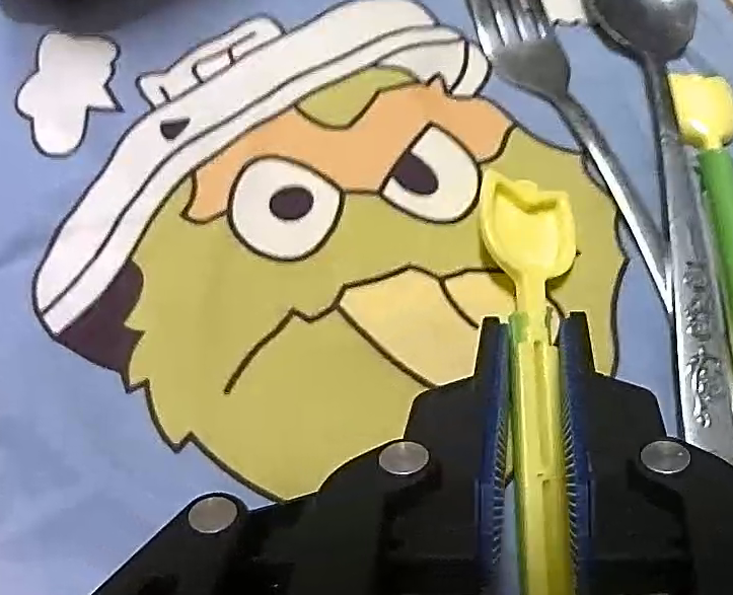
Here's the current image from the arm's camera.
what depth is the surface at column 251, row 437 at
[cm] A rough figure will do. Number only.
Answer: 13
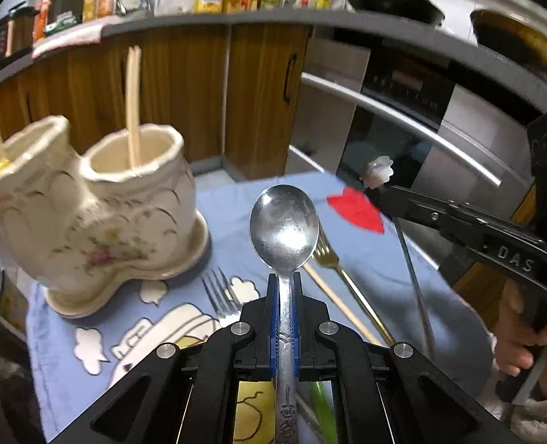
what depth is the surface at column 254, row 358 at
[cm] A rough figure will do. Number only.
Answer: 7
